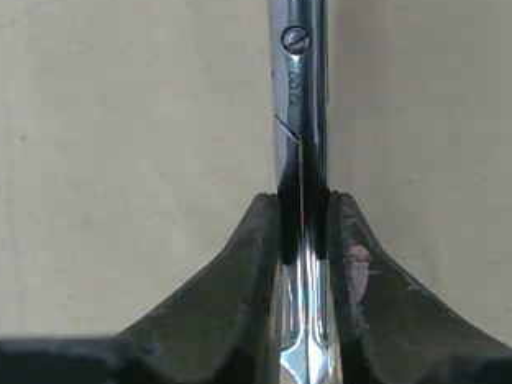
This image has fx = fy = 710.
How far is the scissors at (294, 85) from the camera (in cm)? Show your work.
Actual size ≈ 1.1 cm
Edges: (273, 86), (328, 84)
Size in pixels = √((328 − 273)² + (86 − 84)²) = 55 px
Distance from the camera = focal length × actual size ÷ size in pixels = 710 × 1.1 ÷ 55 = 14.2 cm
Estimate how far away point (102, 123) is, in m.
0.175
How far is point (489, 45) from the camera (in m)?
0.165
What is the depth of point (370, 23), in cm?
16.7
